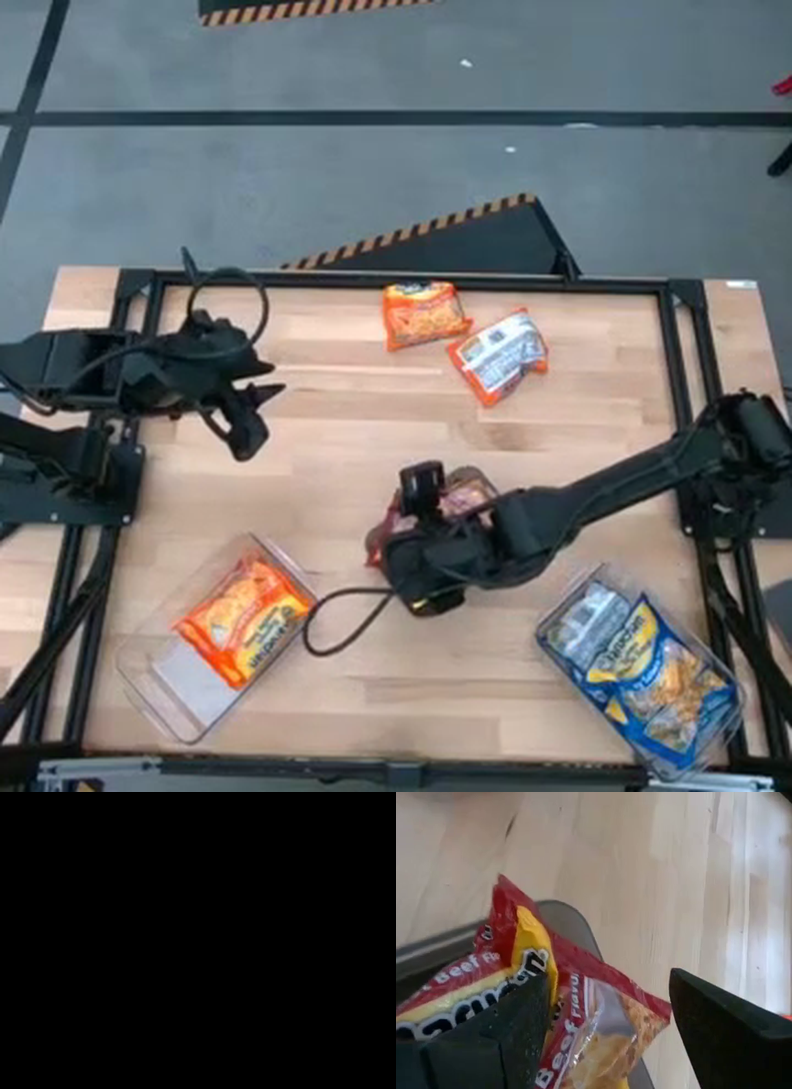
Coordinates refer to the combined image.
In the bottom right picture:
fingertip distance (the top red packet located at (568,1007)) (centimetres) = 2
